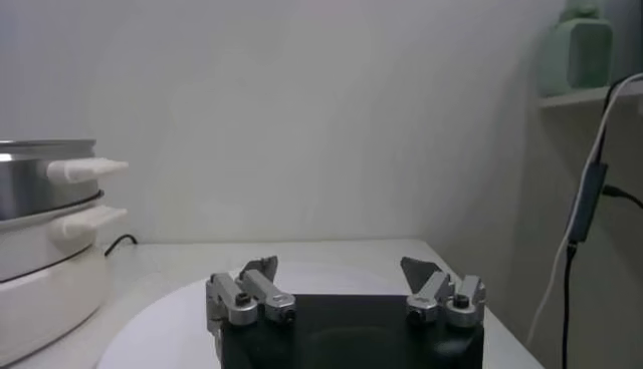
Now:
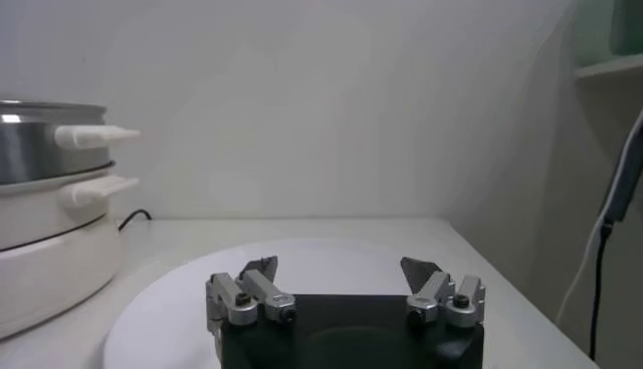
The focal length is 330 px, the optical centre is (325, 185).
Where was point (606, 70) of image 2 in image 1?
[565, 102]
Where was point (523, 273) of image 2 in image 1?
[500, 290]
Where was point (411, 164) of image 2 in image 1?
[391, 188]
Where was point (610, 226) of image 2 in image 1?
[574, 246]
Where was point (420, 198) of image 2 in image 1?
[400, 219]
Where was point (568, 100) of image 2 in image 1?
[534, 127]
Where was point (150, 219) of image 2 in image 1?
[136, 243]
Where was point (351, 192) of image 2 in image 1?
[334, 214]
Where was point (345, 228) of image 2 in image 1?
[328, 250]
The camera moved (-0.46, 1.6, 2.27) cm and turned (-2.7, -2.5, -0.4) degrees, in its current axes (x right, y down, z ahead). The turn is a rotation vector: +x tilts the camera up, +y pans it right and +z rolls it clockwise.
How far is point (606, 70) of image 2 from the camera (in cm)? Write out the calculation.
Same point in image 1: (565, 102)
Lens distortion: small
Corrected for the turn = (565, 102) rotated by (2.7, 2.5, 0.4) degrees = (592, 84)
Parallax in x = 592 - 606 = -14 px
Pixels from centre = 592 - 325 = 267 px
Depth = (focal length × move right - pixels from centre × move ahead) / parallax = (330 × (-0.46) - 267 × 2.27) / (-14) = (-151.8 - 606.09) / (-14) = -757.89 / (-14) = 54.1 cm
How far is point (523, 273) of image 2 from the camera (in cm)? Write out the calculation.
Same point in image 1: (500, 290)
Lens distortion: small
Corrected for the turn = (500, 290) rotated by (2.7, 2.5, 0.4) degrees = (516, 277)
Parallax in x = 516 - 523 = -7 px, too small to triangulate
Depth ≈ 69.9 cm
